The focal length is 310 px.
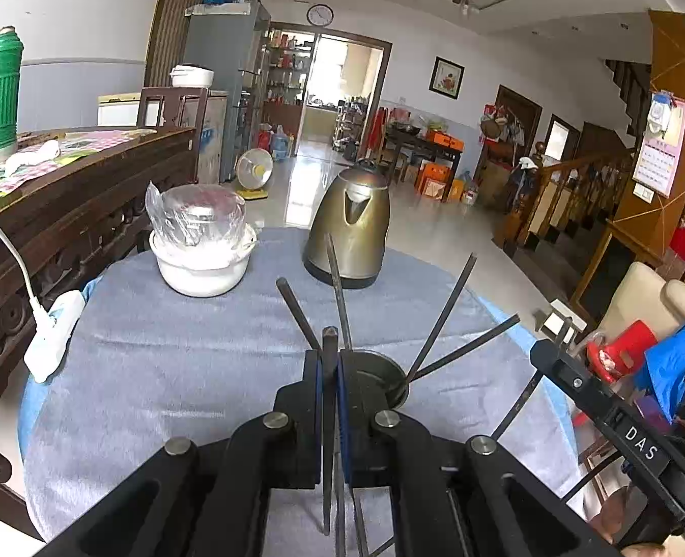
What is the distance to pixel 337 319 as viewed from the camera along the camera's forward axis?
508 millimetres

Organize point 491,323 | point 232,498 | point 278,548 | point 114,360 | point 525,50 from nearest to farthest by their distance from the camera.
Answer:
1. point 232,498
2. point 278,548
3. point 114,360
4. point 491,323
5. point 525,50

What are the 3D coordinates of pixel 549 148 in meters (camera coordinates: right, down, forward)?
(3.654, -2.243, 4.259)

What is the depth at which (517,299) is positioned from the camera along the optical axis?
211.9 centimetres

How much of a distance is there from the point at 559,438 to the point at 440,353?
25.9 cm

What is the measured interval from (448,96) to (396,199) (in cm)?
204.5

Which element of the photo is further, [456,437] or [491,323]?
[491,323]

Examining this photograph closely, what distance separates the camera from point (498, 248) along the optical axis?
9.751 ft

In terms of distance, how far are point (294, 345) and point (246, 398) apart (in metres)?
0.12

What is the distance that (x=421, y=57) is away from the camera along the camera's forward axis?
3.54 metres

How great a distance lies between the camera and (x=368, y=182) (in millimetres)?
524

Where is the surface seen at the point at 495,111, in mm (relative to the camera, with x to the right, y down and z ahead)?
(2418, -2565, 3940)

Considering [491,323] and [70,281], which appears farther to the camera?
[491,323]

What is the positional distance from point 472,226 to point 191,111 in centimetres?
305.7

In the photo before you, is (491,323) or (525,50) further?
(525,50)

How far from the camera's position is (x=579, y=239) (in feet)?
8.26

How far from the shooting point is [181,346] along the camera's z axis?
37.7cm

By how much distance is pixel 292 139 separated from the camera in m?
4.09

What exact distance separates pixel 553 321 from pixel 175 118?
8.036ft

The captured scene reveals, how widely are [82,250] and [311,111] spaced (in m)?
4.56

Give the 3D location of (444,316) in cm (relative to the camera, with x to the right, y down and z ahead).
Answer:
(8.9, 3.3, 26.2)

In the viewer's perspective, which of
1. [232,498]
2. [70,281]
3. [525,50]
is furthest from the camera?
[525,50]

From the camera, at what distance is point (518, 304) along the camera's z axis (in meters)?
2.04
